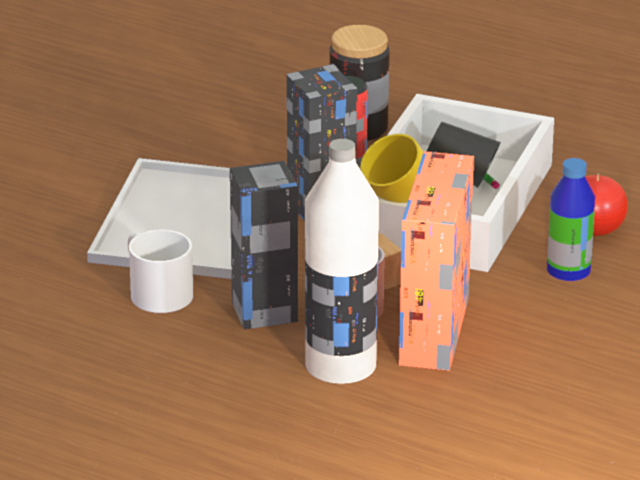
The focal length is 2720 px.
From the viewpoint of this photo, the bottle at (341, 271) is 3.3 m away.
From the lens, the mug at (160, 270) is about 3.4 m away.
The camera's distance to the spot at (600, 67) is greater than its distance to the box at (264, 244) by 0.7 m.
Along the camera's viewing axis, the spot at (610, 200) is 3.6 m out.
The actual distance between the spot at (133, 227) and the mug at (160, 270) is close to 0.2 m.
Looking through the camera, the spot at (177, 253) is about 3.5 m away.
